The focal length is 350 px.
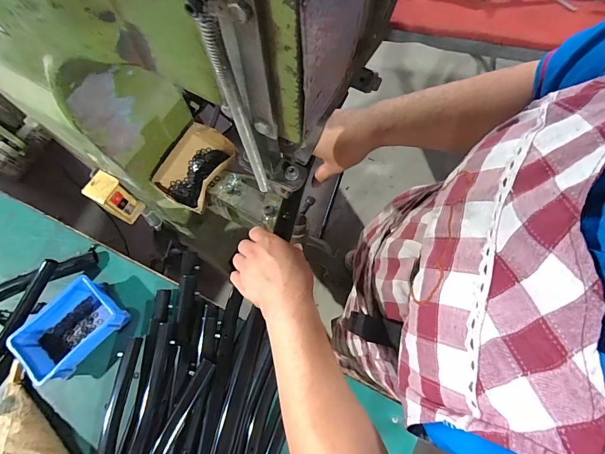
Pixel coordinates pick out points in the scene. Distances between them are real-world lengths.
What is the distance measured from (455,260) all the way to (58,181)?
1.632 metres

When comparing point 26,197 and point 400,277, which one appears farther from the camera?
point 26,197

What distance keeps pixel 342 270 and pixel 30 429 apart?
1049mm

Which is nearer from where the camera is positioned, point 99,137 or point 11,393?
point 99,137

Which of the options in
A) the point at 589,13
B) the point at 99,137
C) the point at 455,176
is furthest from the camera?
the point at 589,13

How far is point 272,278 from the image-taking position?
372mm

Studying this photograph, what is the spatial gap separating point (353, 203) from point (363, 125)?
1.172 metres

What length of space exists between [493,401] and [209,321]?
0.448 metres

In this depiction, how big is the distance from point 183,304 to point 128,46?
410 millimetres

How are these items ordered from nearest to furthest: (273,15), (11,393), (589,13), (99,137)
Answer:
(273,15) → (99,137) → (11,393) → (589,13)

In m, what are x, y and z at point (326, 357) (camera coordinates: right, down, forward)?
(0.023, 0.122, 0.328)

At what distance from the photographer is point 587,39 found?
303mm

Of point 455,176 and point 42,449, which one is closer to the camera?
point 455,176

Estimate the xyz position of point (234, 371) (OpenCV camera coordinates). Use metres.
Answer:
(-0.116, 0.246, 0.598)

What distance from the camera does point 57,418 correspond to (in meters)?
0.571

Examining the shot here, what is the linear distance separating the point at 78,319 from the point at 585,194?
699mm

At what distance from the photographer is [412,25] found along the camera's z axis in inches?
27.73

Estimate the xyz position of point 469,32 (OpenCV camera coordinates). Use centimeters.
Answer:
(32.9, -38.5, 69.1)

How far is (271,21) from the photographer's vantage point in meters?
0.167

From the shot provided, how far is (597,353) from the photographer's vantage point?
0.162 meters

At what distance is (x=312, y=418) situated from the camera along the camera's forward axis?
0.975ft

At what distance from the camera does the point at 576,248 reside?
17.7cm

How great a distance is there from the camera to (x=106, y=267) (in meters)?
0.623
